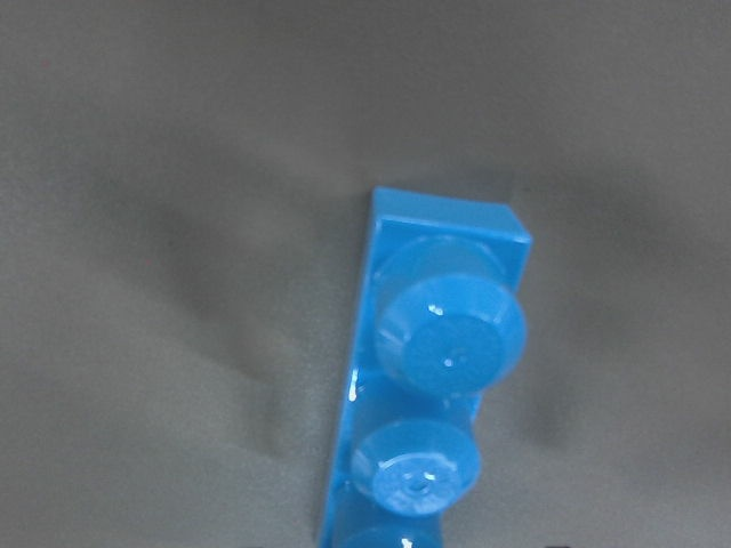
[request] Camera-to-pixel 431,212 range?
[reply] 11.3 cm
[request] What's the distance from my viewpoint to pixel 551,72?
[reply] 11.1 cm
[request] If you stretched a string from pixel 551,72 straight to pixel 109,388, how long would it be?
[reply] 13.9 cm
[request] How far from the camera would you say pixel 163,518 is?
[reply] 17.4 cm
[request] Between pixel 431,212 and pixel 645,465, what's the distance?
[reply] 11.6 cm
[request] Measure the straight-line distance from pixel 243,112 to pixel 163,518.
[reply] 13.6 cm
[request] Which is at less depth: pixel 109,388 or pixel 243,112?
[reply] Pixel 243,112
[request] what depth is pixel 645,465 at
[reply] 16.5 cm
